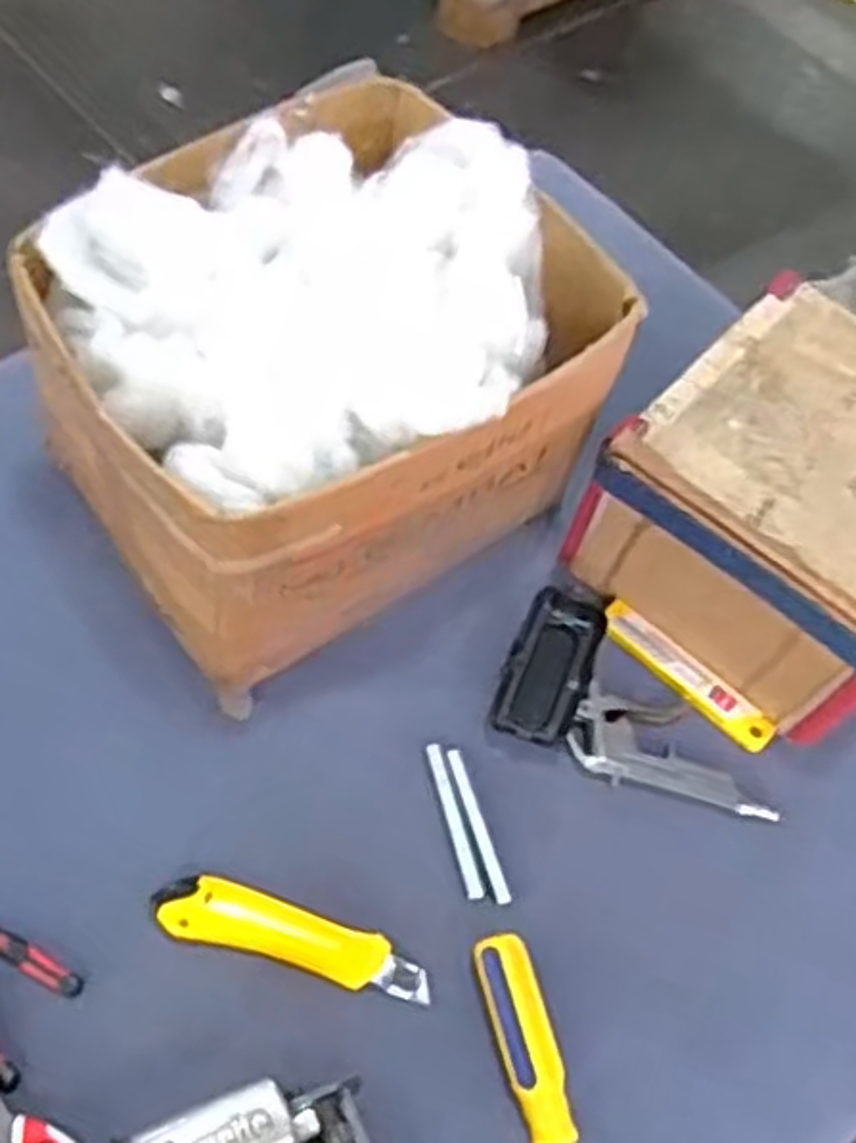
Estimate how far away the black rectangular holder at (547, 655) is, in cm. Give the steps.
Opposite edges: (574, 590), (522, 740)
Actual size across the line of sight ≈ 10.5 cm
Size in pixels = √((574 - 522)² + (740 - 590)²) = 159 px
Focal length ≈ 1090 px
Depth = focal length × actual size / size in pixels = 1090 × 10.5 / 159 = 72.0 cm
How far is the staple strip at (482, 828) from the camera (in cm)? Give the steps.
Opposite edges: (453, 748), (504, 905)
Actual size across the line of sight ≈ 10.3 cm
Size in pixels = √((504 - 453)² + (905 - 748)²) = 165 px
Depth = focal length × actual size / size in pixels = 1090 × 10.3 / 165 = 68.0 cm
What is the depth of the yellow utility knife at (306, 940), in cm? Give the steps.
Opposite edges: (152, 896), (427, 976)
Actual size across the line of sight ≈ 16.4 cm
Size in pixels = √((427 - 152)² + (976 - 896)²) = 286 px
Depth = focal length × actual size / size in pixels = 1090 × 16.4 / 286 = 62.5 cm
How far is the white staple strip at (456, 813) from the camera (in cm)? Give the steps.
Opposite edges: (433, 743), (476, 900)
Actual size across the line of sight ≈ 10.1 cm
Size in pixels = √((476 - 433)² + (900 - 743)²) = 163 px
Depth = focal length × actual size / size in pixels = 1090 × 10.1 / 163 = 67.5 cm
